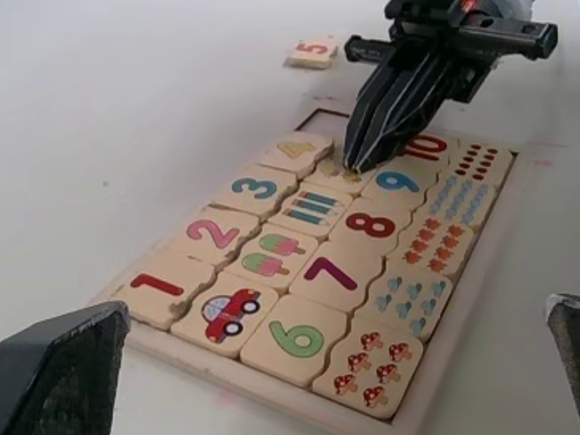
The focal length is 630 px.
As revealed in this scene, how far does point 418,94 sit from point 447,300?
116mm

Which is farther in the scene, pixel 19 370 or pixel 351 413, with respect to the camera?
pixel 351 413

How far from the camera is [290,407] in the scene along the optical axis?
19.9cm

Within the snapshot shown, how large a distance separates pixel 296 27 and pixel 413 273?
0.281 m

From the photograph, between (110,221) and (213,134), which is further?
(213,134)

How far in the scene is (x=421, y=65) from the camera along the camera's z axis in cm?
31.5

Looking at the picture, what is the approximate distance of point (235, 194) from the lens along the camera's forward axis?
291mm

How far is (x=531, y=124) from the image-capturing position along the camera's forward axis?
35.4 cm

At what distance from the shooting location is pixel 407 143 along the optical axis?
0.324 m

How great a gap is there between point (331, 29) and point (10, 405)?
0.440 m

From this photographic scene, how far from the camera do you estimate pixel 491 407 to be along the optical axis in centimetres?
20.1

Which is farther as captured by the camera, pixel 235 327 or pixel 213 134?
pixel 213 134

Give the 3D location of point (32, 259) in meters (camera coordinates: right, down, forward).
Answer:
(-0.106, 0.017, 0.257)

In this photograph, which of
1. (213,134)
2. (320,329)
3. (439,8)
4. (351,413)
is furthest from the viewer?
(213,134)

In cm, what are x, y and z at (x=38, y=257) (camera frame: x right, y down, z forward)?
(-10.4, 1.7, 25.8)

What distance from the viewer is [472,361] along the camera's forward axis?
0.217 metres

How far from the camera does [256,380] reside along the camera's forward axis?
8.14 inches

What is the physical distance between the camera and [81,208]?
288 mm

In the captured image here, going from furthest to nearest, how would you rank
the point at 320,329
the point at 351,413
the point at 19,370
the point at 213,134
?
the point at 213,134, the point at 320,329, the point at 351,413, the point at 19,370

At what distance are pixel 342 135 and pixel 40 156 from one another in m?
0.158

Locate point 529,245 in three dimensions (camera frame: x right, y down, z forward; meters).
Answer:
(0.103, 0.012, 0.269)

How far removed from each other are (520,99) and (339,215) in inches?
6.69

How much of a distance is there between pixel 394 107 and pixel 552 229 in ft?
0.302
